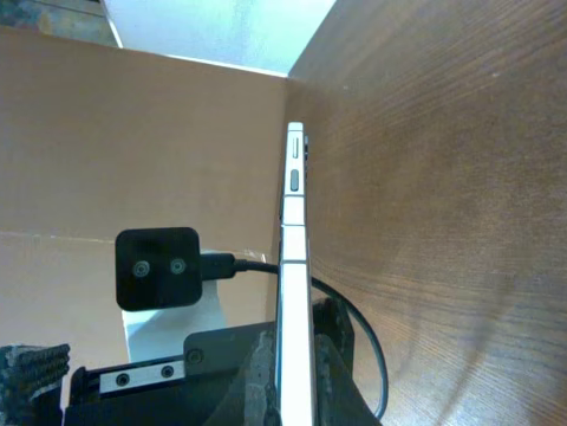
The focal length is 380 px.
range to the point at [20, 241]	77.6 cm
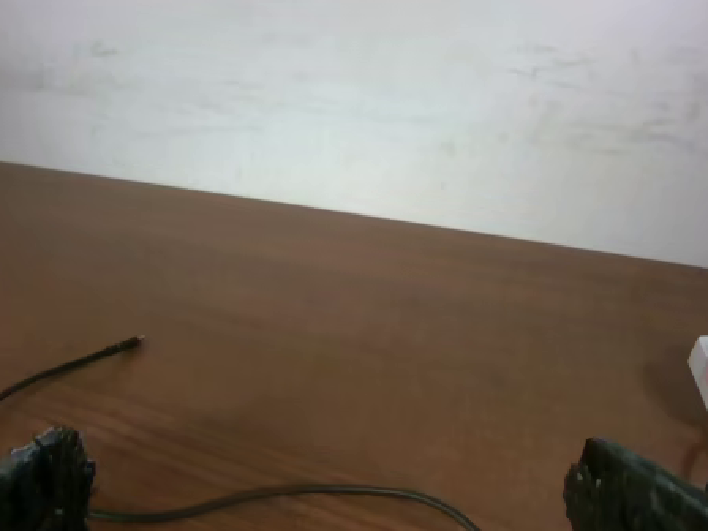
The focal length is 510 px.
range to the point at [383, 264]	53.7 cm
